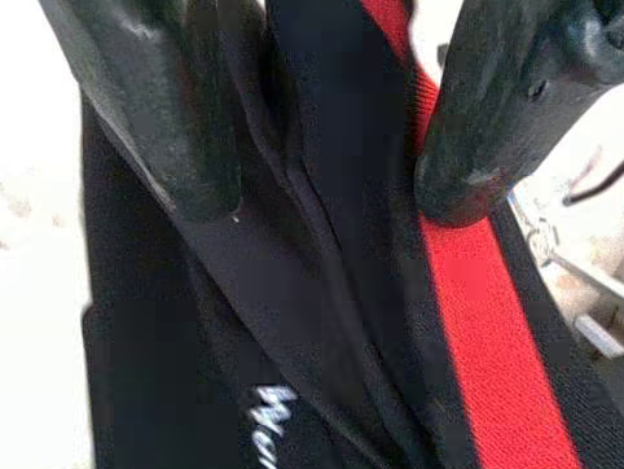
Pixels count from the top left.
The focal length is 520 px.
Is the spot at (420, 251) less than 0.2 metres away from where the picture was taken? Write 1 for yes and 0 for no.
1
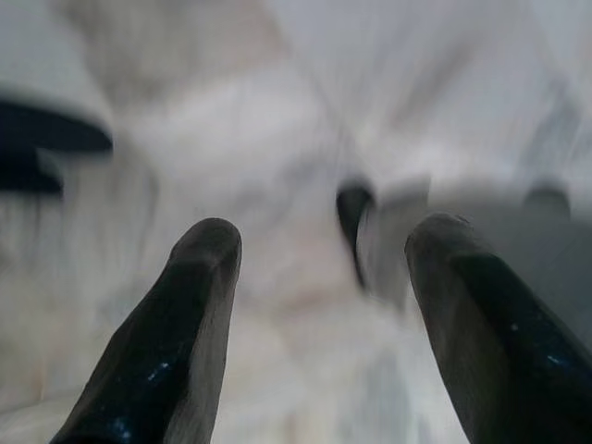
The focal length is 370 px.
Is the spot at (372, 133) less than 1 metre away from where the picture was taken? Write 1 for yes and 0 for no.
1
